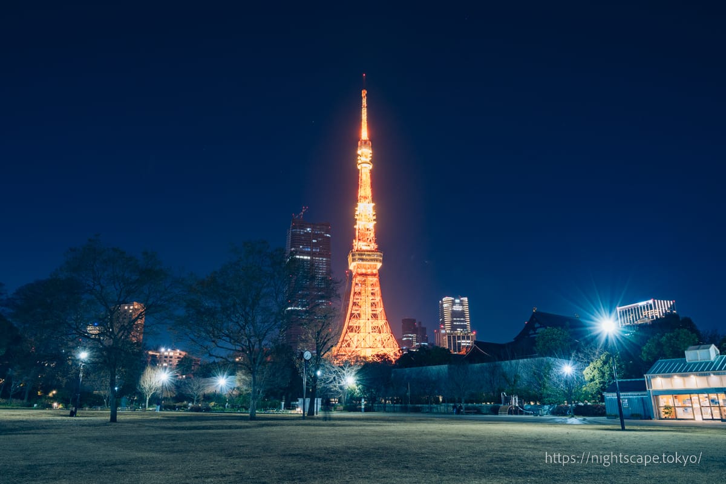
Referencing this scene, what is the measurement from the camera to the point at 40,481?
27.2ft

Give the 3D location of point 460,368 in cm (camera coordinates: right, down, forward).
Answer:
(1432, 1857, 6762)

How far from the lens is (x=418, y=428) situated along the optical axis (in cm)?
2425

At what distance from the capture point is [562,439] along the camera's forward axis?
57.1ft

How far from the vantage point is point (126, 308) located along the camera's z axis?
3516 centimetres

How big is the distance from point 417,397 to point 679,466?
63.5m

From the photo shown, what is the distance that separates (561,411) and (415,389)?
2842 centimetres

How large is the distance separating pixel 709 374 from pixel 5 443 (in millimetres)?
44221

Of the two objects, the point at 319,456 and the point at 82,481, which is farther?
the point at 319,456

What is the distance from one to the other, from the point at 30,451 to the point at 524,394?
53716 millimetres

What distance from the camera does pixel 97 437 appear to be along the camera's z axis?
694 inches

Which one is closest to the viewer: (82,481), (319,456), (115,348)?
(82,481)

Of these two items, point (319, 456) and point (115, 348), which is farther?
point (115, 348)

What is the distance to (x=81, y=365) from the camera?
50.3 metres

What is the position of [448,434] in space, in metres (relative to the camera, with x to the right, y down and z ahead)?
(3.64, 8.26, 19.78)

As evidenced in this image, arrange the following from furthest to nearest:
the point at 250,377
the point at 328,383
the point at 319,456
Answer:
the point at 328,383, the point at 250,377, the point at 319,456

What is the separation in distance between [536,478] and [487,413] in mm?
48659

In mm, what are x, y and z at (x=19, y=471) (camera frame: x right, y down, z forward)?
(-6992, 4675, 9398)

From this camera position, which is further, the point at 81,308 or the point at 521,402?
the point at 521,402

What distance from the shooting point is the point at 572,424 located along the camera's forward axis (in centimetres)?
2989

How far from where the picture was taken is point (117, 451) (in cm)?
1302

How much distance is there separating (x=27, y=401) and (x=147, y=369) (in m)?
15.2

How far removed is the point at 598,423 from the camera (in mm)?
30812
